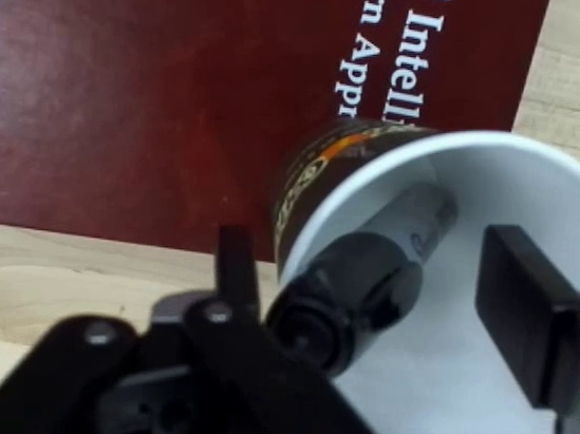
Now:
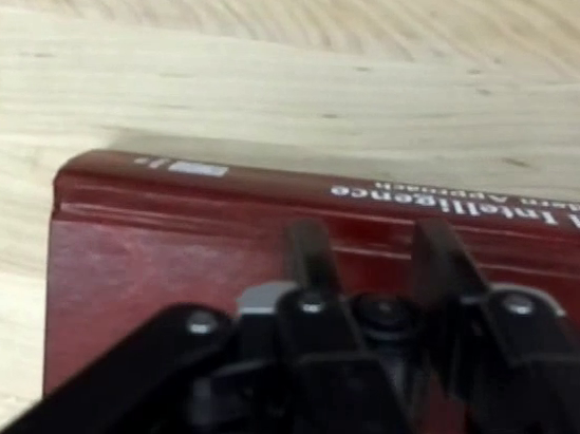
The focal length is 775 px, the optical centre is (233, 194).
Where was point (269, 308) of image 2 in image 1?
on the gripper
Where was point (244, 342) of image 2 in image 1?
on the gripper
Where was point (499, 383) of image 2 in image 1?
on the gripper
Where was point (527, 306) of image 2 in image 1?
on the gripper
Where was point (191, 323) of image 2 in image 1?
on the gripper
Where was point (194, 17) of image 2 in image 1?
out of view
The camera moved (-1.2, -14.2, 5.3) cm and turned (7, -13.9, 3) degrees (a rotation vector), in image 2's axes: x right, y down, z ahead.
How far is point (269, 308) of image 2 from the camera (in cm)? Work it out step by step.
Same point in image 1: it moves with the camera, so can't triangulate
Depth ≈ 13.5 cm
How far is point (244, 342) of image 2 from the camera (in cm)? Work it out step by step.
Same point in image 1: it moves with the camera, so can't triangulate
Depth ≈ 12.4 cm
